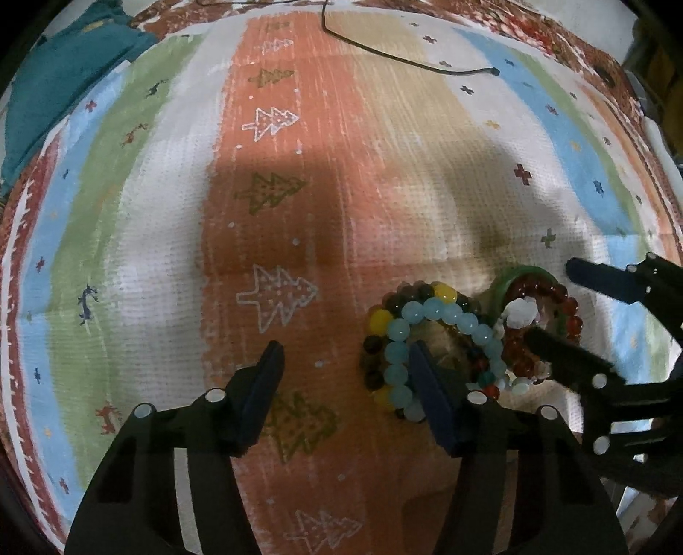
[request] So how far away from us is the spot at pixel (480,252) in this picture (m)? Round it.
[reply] 0.15
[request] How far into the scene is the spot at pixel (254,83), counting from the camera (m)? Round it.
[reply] 0.17
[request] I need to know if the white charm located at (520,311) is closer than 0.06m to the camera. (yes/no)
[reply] No.
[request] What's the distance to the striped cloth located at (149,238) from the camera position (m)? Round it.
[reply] 0.13
